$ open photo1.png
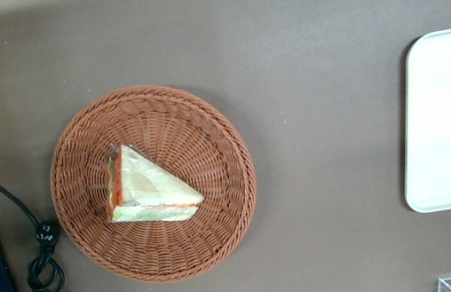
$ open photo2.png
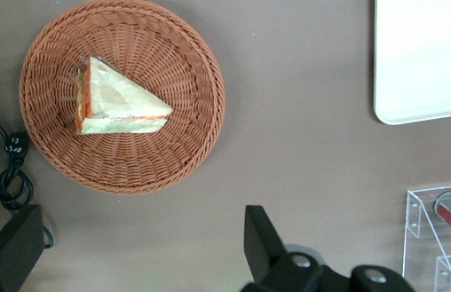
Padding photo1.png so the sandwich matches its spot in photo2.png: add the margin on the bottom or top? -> Bottom
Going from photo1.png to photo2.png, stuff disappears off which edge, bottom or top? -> Top
